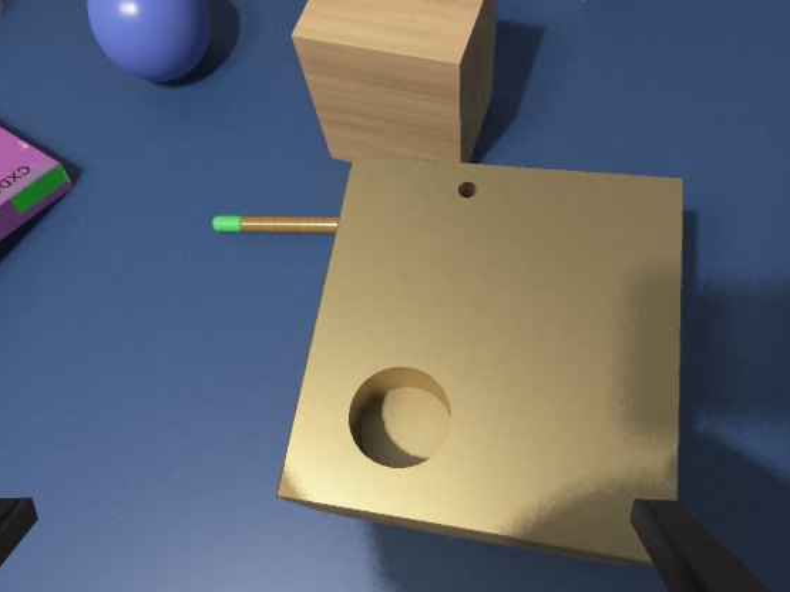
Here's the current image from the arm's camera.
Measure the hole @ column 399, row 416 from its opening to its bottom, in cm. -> 2.3
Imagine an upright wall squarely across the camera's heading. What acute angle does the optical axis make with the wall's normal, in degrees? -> 65
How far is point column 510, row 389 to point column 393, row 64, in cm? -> 12.8
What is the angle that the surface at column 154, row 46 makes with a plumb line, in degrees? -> 14
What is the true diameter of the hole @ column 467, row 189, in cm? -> 0.6
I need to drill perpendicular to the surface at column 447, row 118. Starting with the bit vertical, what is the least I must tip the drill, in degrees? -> 90
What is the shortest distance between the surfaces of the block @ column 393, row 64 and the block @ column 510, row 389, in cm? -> 3.5
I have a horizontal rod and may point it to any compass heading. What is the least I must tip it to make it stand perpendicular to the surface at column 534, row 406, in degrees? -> 90
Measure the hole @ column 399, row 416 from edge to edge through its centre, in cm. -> 3.0
